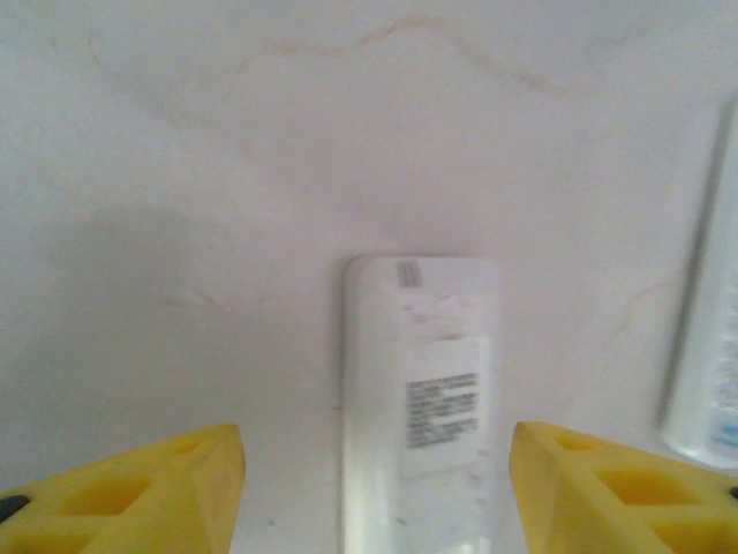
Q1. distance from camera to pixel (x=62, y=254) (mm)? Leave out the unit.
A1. 106

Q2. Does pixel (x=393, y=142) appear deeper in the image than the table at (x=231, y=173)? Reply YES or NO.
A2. YES

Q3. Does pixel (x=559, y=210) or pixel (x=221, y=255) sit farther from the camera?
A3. pixel (x=559, y=210)

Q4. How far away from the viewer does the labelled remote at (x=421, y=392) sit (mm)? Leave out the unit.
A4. 135

